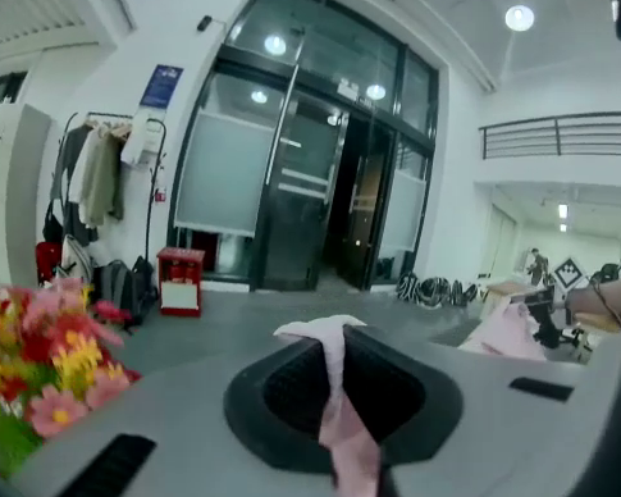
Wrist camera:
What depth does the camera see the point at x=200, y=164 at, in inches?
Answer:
70.7 inches
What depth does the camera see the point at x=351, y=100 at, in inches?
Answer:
78.8 inches
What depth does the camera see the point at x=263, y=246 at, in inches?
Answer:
85.9 inches
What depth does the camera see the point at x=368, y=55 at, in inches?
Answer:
81.5 inches
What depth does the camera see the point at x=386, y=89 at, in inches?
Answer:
90.1 inches
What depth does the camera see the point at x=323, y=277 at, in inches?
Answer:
112.5 inches
